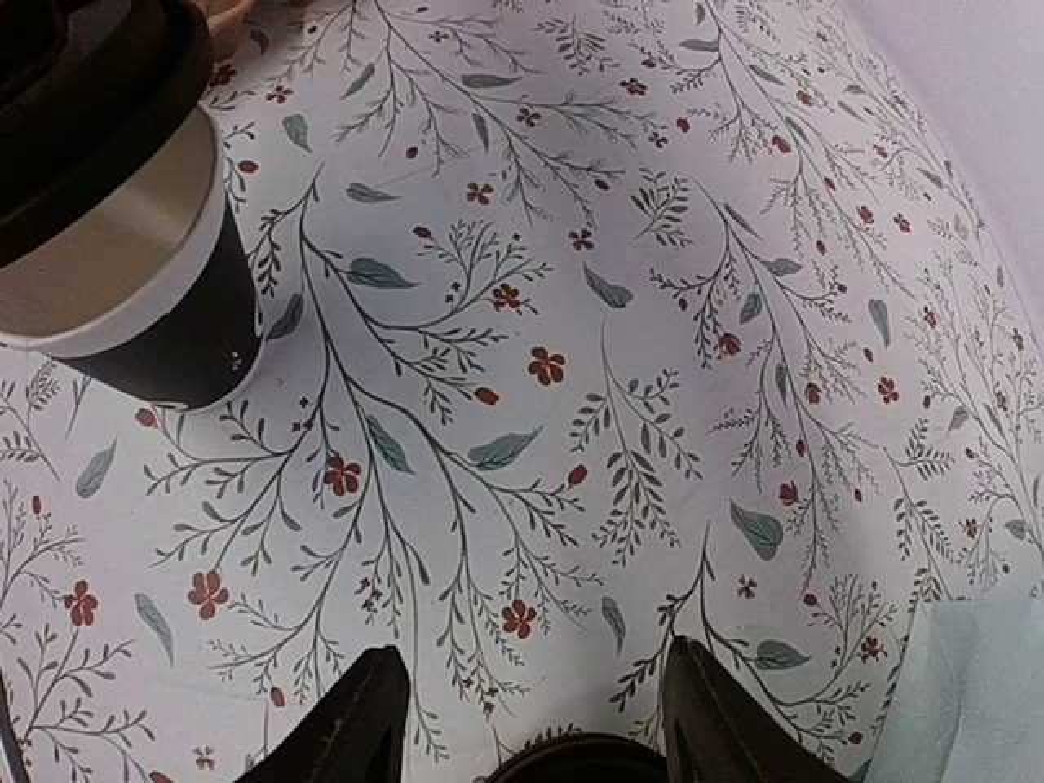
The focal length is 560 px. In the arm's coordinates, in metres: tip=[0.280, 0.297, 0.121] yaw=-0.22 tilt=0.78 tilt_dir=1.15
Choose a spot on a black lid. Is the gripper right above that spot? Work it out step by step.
Black lid: pixel (103, 77)
Going straight down, the gripper lands at: (475, 619)
Error right in the image ≈ -0.085 m
Error up in the image ≈ 0.098 m
Image right, in the arm's axes = (cos(yaw), sin(yaw)) = (cos(-0.22), sin(-0.22)) = (0.976, -0.218)
Image up, in the arm's axes = (-sin(yaw), cos(yaw)) = (0.218, 0.976)
Move = error right × image right + error up × image up = -0.085 × (0.976, -0.218) + 0.098 × (0.218, 0.976) = (-0.062, 0.114) m
Goal = tip + move = (0.280, 0.297) + (-0.062, 0.114) = (0.218, 0.411) m
Length of the move = √((-0.062)² + 0.114²) = 0.130 m
Lined up (within 0.02 m)? 0.130 ≥ 0.02, so no
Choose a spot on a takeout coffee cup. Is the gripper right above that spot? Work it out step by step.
Takeout coffee cup: pixel (128, 284)
Going straight down, the gripper lands at: (475, 619)
Error right in the image ≈ -0.092 m
Error up in the image ≈ 0.078 m
Image right, in the arm's axes = (cos(yaw), sin(yaw)) = (cos(-0.22), sin(-0.22)) = (0.976, -0.218)
Image up, in the arm's axes = (-sin(yaw), cos(yaw)) = (0.218, 0.976)
Move = error right × image right + error up × image up = -0.092 × (0.976, -0.218) + 0.078 × (0.218, 0.976) = (-0.073, 0.096) m
Goal = tip + move = (0.280, 0.297) + (-0.073, 0.096) = (0.207, 0.393) m
Length of the move = √((-0.073)² + 0.096²) = 0.121 m
Lined up (within 0.02 m)? 0.121 ≥ 0.02, so no
